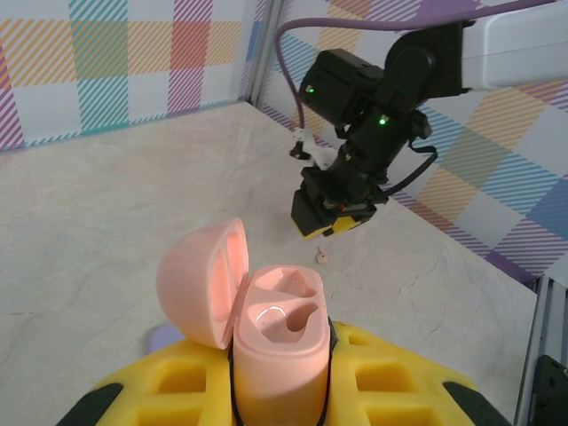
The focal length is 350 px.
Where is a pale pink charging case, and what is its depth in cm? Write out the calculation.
Pixel: (272, 312)
Edges: (195, 231), (323, 405)
Size in pixels = sqrt((323 - 195)**2 + (405 - 231)**2) = 216 px
True size ~ 4.6 cm
Distance = focal length * true size / size in pixels = 350 * 4.6 / 216 = 7.5 cm
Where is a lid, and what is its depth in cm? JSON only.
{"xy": [204, 271], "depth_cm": 6.9}
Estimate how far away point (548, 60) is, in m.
0.259
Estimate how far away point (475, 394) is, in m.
0.059
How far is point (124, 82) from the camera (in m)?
0.604
